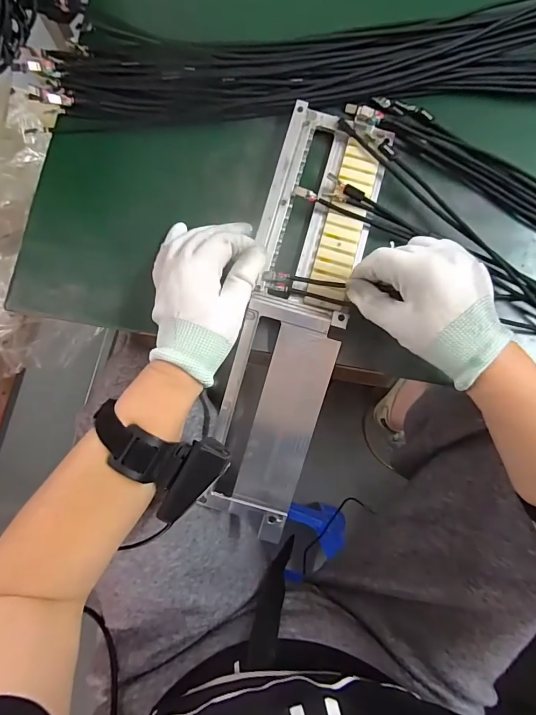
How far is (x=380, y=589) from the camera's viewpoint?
15.77 inches

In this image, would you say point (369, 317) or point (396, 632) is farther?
point (396, 632)

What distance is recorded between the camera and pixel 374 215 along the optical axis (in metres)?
0.364

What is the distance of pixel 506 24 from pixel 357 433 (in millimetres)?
868

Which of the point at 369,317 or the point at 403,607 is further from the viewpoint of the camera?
the point at 403,607

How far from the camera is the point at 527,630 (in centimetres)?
36.2

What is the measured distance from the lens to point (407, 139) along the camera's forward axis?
1.250ft

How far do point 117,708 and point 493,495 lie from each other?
391 millimetres

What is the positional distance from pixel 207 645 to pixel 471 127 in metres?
0.572

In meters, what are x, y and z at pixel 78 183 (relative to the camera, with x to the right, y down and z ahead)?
(-0.181, -0.167, 0.371)

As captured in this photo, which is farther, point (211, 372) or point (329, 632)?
point (329, 632)

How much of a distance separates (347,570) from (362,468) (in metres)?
0.624

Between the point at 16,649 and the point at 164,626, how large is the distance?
174mm

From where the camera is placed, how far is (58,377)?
76.6 centimetres

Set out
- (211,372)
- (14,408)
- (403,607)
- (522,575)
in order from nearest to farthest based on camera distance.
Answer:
(211,372)
(522,575)
(403,607)
(14,408)

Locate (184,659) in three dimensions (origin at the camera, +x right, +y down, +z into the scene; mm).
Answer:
(-79, 282, 362)

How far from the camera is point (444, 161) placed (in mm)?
379

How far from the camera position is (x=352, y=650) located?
0.364m

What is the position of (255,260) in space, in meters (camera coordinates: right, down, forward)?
(-0.010, -0.078, 0.313)

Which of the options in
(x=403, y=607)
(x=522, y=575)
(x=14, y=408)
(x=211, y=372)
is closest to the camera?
(x=211, y=372)

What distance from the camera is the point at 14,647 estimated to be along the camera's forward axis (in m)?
0.243

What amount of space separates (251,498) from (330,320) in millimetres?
184

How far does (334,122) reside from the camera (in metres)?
0.376
